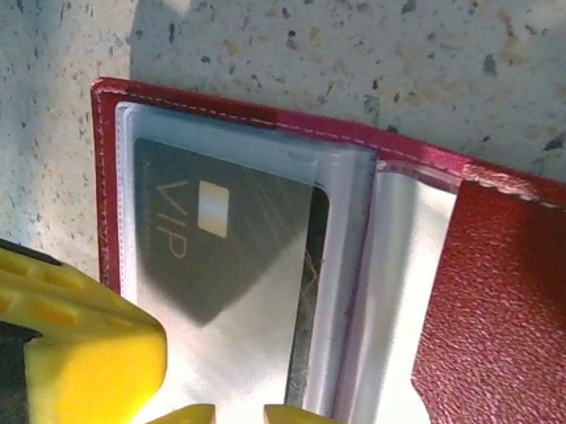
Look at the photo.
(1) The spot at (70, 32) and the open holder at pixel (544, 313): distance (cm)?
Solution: About 14.0 centimeters.
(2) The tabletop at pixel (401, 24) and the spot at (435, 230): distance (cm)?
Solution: About 3.5 centimeters.
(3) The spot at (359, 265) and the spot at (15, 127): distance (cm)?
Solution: About 14.7 centimeters.
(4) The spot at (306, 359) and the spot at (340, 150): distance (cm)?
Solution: About 4.3 centimeters.
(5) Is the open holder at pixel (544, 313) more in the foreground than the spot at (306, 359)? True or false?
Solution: true
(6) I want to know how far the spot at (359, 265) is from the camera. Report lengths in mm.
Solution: That's 98 millimeters.
